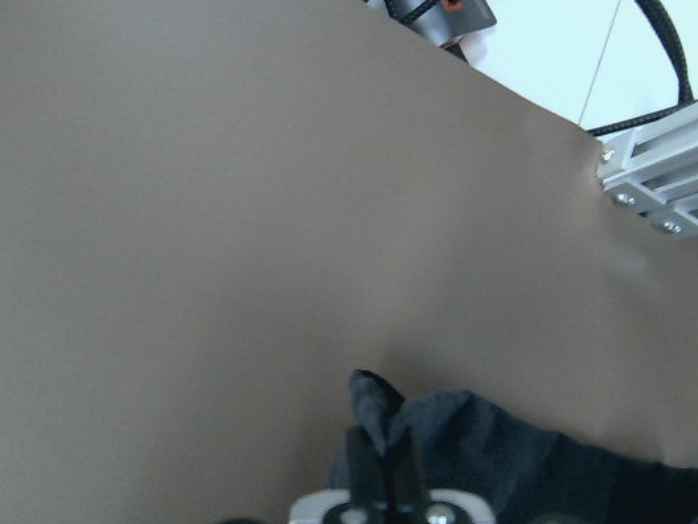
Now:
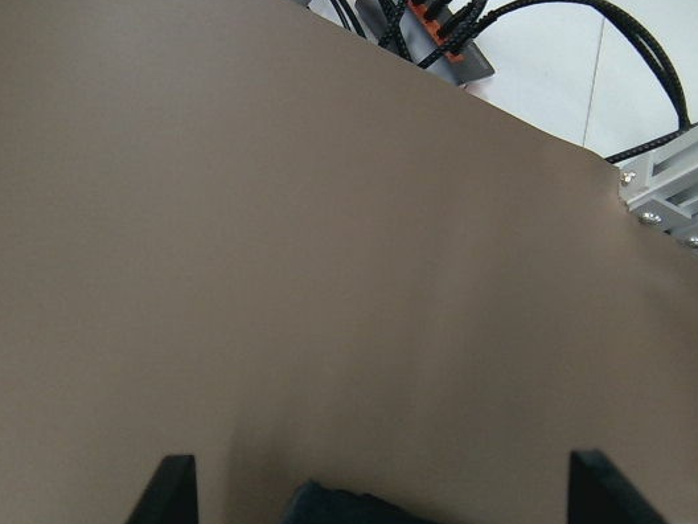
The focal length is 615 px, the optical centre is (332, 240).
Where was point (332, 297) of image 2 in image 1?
[447, 172]
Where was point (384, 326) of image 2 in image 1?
[493, 202]
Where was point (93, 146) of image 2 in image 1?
[228, 11]
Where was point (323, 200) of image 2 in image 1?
[441, 77]
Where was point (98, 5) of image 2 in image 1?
out of view
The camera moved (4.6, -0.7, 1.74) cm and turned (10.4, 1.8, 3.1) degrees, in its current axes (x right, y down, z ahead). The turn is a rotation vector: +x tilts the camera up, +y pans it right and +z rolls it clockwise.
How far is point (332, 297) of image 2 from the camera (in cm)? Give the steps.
In image 1: (447, 172)
Lens distortion: small
With the camera's turn undone = (447, 172) rotated by (-10.4, -1.8, -3.1) degrees = (426, 278)
Shift in x = 426 - 332 = 94 px
Pixels from centre = 426 - 332 = 94 px
Depth = (focal length * move right - pixels from centre * move ahead) / shift = (615 * 4.6 - 94 * 1.74) / 94 = (2829 - 163.56) / 94 = 2665.44 / 94 = 28.4 cm
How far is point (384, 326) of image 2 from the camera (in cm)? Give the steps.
In image 1: (493, 202)
Lens distortion: small
With the camera's turn undone = (493, 202) rotated by (-10.4, -1.8, -3.1) degrees = (474, 306)
Shift in x = 474 - 384 = 90 px
Pixels from centre = 474 - 332 = 142 px
Depth = (focal length * move right - pixels from centre * move ahead) / shift = (615 * 4.6 - 142 * 1.74) / 90 = (2829 - 247.08) / 90 = 2581.92 / 90 = 28.7 cm
